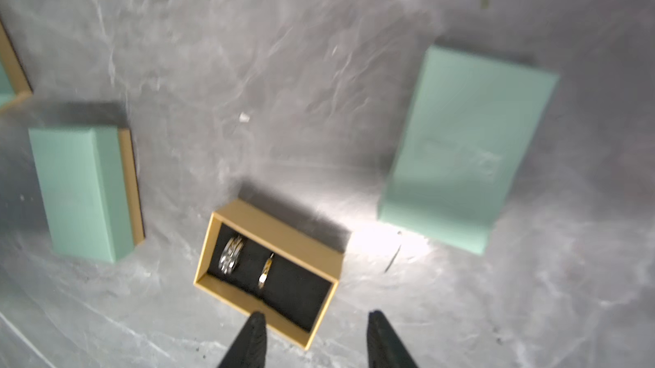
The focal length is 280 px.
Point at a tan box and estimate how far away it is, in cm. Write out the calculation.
Pixel: (240, 216)
Endpoints: (243, 313), (289, 226)
Span in the image = √((289 - 243)² + (313 - 226)²) = 98 px
True span ≈ 5.9 cm
Depth = focal length · true span / span in the image = 280 · 5.9 / 98 = 16.9 cm
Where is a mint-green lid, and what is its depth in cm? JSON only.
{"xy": [480, 100], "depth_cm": 12.0}
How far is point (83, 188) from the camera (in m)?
0.169
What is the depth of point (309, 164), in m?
0.159
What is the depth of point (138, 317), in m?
0.223
